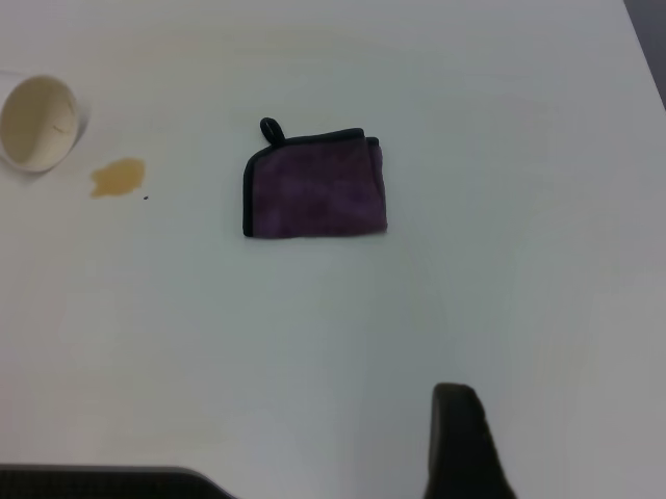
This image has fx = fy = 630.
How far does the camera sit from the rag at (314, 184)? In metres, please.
0.576 metres
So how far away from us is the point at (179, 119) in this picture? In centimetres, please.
63.7 centimetres
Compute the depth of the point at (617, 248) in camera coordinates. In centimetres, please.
55.2 centimetres
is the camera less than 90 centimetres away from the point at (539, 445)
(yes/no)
yes
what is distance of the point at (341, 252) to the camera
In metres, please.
0.551 metres
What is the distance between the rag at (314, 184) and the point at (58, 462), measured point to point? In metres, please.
0.303 metres
